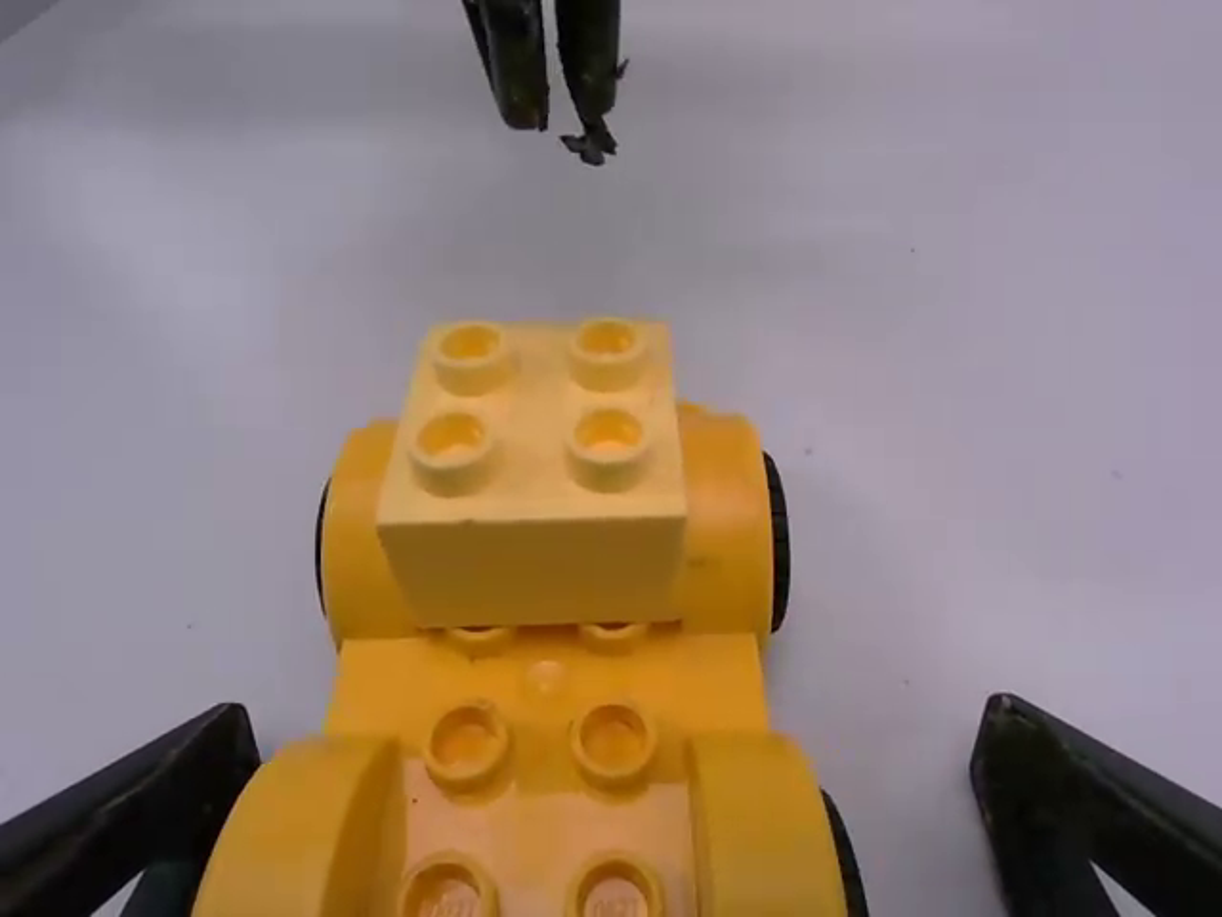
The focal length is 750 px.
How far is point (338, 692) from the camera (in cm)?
8.6
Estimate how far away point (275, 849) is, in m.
0.06
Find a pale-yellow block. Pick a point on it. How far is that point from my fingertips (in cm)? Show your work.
Where the fingertips would meet: pixel (618, 742), depth ≈ 9.5 cm
Pale-yellow block: pixel (531, 505), depth ≈ 8.0 cm
Ahead = object depth − fingertip depth = 8.0 − 9.5 = -1.5 cm
Right of the fingertips ≈ -0.9 cm
Down from the fingertips ≈ -3.1 cm
Total distance = √(ahead² + right² + down²) = √((-1.5)² + (-0.9)² + (-3.1)²) = 3.6 cm
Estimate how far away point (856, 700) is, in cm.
10.6
